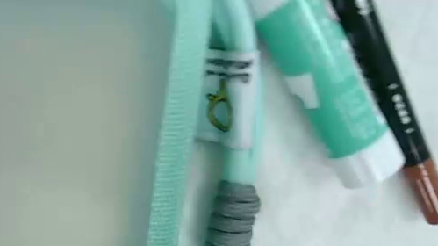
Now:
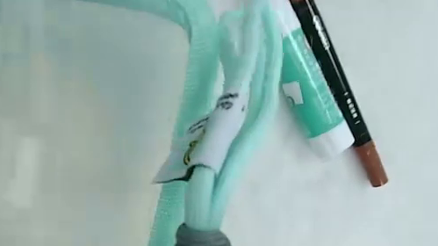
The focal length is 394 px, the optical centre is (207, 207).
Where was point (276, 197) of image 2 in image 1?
[284, 236]
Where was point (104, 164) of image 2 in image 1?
[35, 197]
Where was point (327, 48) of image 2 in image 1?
[365, 13]
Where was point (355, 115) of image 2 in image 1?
[406, 120]
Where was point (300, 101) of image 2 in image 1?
[314, 104]
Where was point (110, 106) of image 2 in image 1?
[31, 115]
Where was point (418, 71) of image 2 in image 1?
out of view
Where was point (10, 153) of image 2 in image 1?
out of view
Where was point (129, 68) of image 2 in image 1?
[52, 57]
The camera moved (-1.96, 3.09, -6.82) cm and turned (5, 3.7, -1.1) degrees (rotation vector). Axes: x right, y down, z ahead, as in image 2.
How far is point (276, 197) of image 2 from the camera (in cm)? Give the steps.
Same point in image 1: (284, 236)
Lens distortion: small
Without the rotation = (284, 236) rotated by (-5, -3.7, 1.1) degrees = (258, 272)
Disparity in y = 272 - 197 = 75 px
Pixels from centre = 272 - 207 = 65 px
Depth = (focal length * move down - pixels from centre * move ahead) / disparity = (394 * 3.09 - 65 * (-6.82)) / 75 = (1217.46 - (-443.3)) / 75 = 1660.76 / 75 = 22.1 cm
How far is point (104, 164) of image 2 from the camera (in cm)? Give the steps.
Same point in image 1: (35, 197)
Lens distortion: small
Without the rotation = (35, 197) rotated by (-5, -3.7, 1.1) degrees = (3, 228)
Disparity in x = 3 - 104 = -101 px
Pixels from centre = 3 - 207 = -204 px
Depth = (focal length * move right - pixels from centre * move ahead) / disparity = (394 * (-1.96) - (-204) * (-6.82)) / (-101) = (-772.24 - 1391.28) / (-101) = -2163.52 / (-101) = 21.4 cm
